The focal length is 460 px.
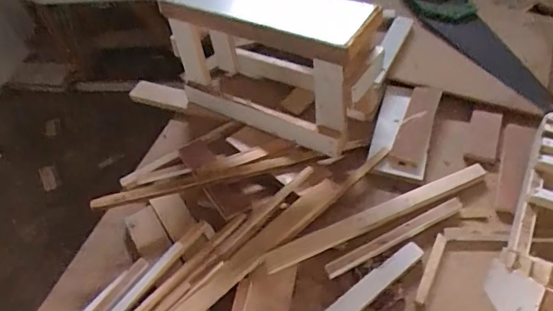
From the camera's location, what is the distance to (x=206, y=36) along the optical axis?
94.2 centimetres

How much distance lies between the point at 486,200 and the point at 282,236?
0.343 m

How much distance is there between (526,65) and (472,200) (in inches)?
15.81

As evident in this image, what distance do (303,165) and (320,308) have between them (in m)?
0.248

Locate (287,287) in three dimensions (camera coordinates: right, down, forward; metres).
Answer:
(0.017, 0.199, 0.702)

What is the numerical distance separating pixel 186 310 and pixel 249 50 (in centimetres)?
57.0

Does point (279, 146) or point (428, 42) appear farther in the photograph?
point (428, 42)

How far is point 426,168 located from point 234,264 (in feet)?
1.204

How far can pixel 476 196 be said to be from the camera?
77.1 centimetres

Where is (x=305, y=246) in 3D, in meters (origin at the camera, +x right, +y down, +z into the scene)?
(0.045, 0.142, 0.724)

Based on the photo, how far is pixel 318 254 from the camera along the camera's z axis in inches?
28.43

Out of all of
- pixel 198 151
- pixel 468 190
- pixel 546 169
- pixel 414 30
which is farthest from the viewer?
pixel 414 30

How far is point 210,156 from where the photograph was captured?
846mm

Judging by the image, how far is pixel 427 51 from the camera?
0.998 meters

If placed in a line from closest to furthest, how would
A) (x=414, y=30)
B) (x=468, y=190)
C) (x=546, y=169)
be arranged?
(x=546, y=169), (x=468, y=190), (x=414, y=30)

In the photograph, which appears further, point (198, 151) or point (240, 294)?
point (198, 151)

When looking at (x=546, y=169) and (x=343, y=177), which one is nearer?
(x=546, y=169)

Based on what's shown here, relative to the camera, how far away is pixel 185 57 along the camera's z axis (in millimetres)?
1051

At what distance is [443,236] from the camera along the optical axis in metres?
0.728

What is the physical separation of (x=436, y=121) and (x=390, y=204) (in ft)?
0.695

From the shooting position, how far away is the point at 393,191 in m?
0.791

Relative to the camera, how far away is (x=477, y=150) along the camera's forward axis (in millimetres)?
814

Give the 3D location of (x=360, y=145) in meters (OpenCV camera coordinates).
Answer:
(0.153, -0.019, 0.846)
